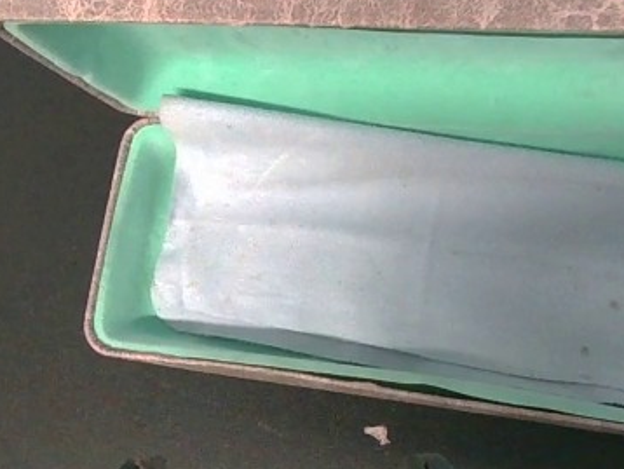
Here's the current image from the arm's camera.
Please report the distance between the lens and the spot at column 230, row 169.

~18.6 centimetres

For this image, determine the depth of the spot at column 513, row 161.

~17.0 centimetres

what is distance between the spot at column 239, row 126 and the spot at column 150, row 297

~5.5 centimetres

Which has the lower depth value, the spot at column 180, row 307 or the spot at column 556, row 410?

the spot at column 556, row 410

Please give distance of the spot at column 518, row 253 from the spot at column 556, row 410.

~4.0 centimetres

Tell me the distance between the spot at column 513, row 161 and the spot at column 230, row 169.

~7.3 centimetres

